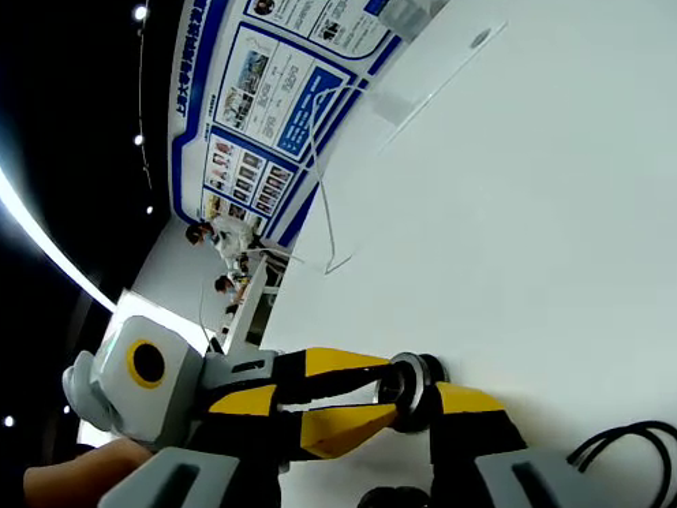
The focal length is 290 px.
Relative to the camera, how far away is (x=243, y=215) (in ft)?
12.472

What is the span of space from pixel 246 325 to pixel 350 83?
2007mm

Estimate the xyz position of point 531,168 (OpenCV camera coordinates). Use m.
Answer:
(0.109, -0.049, 0.132)

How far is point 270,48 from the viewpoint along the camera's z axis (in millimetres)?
1807

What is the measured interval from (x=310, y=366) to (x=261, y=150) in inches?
117.51

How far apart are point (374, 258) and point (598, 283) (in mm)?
219

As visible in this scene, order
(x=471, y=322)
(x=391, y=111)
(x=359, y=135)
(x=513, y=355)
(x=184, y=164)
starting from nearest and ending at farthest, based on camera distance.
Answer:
(x=513, y=355)
(x=471, y=322)
(x=391, y=111)
(x=359, y=135)
(x=184, y=164)

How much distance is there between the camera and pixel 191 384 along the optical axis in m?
0.148

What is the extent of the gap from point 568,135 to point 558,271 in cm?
8.0

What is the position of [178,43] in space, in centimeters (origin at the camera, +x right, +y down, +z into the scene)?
(-148.4, -187.9, 177.0)

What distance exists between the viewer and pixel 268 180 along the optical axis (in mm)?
3154

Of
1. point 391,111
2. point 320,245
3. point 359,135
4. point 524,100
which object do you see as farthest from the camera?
point 359,135

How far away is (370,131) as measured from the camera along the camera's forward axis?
600 millimetres

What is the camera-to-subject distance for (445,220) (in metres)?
0.197

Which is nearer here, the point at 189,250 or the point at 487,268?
the point at 487,268

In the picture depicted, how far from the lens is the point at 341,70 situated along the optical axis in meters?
1.906

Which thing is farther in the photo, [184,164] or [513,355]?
[184,164]

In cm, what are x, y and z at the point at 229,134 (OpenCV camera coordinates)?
(-114.1, -123.1, 266.6)

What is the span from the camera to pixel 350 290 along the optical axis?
308 mm

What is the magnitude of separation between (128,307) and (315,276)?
4476 mm

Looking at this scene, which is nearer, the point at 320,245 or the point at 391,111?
the point at 391,111

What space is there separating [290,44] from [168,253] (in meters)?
3.592

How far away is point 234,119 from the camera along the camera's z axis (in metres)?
2.491
